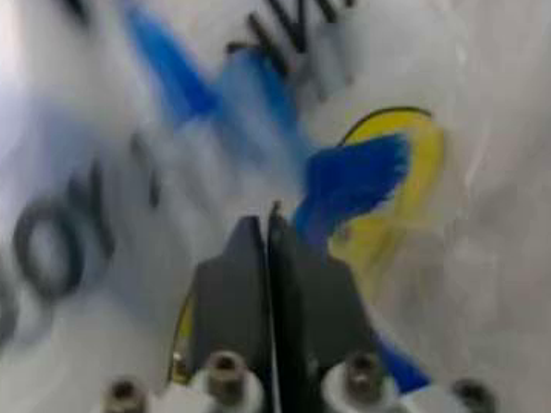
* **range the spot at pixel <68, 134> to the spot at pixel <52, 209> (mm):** 26
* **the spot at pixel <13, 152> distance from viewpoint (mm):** 188
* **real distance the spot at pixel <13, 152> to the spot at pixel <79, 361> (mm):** 67
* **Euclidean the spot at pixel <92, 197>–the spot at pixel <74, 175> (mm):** 10
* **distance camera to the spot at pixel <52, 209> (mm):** 192
